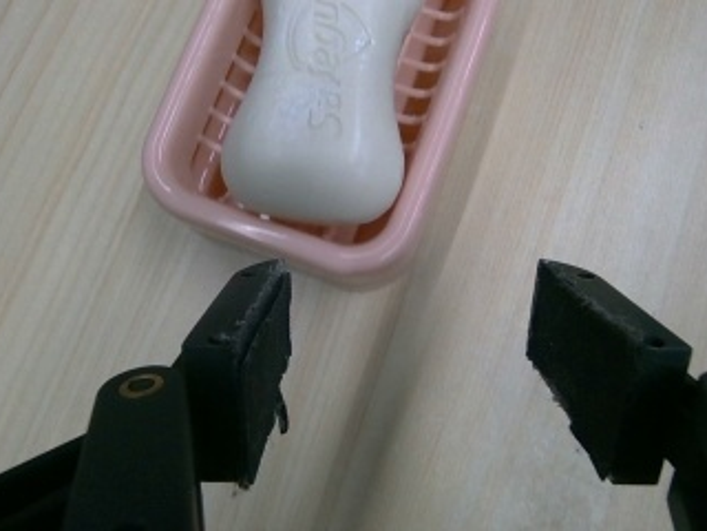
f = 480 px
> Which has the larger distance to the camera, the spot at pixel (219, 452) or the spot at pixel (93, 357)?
spot at pixel (93, 357)
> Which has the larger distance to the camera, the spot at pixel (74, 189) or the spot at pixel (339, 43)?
spot at pixel (74, 189)
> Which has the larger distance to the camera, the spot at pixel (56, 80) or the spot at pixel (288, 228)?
spot at pixel (56, 80)
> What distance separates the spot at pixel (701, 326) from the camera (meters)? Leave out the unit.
0.155
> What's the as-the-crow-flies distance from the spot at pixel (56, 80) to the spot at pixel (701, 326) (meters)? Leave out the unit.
0.246
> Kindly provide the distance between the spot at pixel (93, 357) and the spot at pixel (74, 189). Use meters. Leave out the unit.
0.061
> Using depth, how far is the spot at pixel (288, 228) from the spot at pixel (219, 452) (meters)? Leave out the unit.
0.075
